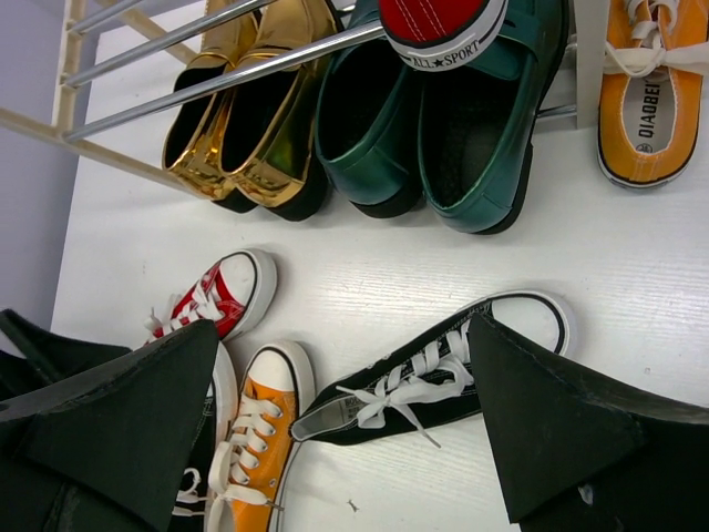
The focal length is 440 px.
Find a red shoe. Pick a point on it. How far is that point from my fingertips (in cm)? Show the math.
Where the fingertips would meet: pixel (341, 325), depth ~ 14.9 cm
Red shoe: pixel (434, 33), depth ~ 21.0 cm
Ahead = object depth - fingertip depth = 21.0 - 14.9 = 6.1 cm
Right of the fingertips ~ 4.3 cm
Down from the fingertips ~ -13.3 cm
Straight-line distance = sqrt(ahead**2 + right**2 + down**2) = sqrt(6.1**2 + 4.3**2 + (-13.3)**2) = 15.3 cm
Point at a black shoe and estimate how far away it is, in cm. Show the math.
Pixel: (424, 381)
Edge pixels: (412, 340), (457, 419)
Span in pixels = sqrt((457 - 412)**2 + (419 - 340)**2) = 91 px
Real span ~ 7.5 cm
Distance from the camera = focal length * real span / span in pixels = 440 * 7.5 / 91 = 36.3 cm
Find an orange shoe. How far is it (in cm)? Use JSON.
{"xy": [656, 47], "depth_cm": 30.1}
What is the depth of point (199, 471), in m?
0.446
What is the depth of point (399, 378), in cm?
34.4
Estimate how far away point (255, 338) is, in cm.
51.1
